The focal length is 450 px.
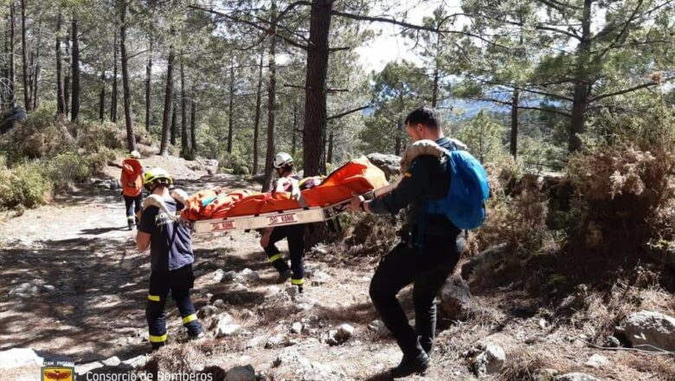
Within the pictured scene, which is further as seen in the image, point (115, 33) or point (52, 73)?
point (52, 73)

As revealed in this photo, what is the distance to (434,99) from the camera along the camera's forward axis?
20594 millimetres

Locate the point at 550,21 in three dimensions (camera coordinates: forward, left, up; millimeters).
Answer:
(13148, -6293, 4991)

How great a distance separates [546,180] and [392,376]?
4148mm

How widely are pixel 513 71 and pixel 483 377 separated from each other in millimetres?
7578

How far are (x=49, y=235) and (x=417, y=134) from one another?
10.3 m

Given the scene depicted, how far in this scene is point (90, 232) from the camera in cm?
1102

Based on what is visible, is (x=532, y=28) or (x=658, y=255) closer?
(x=658, y=255)

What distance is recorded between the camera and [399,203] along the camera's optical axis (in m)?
3.15

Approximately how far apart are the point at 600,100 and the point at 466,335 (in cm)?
1235

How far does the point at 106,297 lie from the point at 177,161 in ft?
61.5

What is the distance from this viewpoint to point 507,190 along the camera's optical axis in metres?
7.65

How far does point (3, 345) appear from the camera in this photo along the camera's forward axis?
5.09 m

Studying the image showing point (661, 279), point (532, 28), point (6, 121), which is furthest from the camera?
point (6, 121)

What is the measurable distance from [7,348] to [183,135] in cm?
3006

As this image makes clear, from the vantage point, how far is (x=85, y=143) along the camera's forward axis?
20875mm

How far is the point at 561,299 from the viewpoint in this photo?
4270 millimetres

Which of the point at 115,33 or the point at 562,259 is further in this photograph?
the point at 115,33

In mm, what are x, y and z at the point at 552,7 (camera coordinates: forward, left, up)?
(11516, -5557, 4729)

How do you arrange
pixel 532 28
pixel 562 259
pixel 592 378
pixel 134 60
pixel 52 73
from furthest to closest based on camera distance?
pixel 52 73, pixel 134 60, pixel 532 28, pixel 562 259, pixel 592 378

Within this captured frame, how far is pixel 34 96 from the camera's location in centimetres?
3478

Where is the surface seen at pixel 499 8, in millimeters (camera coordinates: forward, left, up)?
(7020, -2556, 2869)

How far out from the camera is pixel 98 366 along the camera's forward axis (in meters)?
4.49
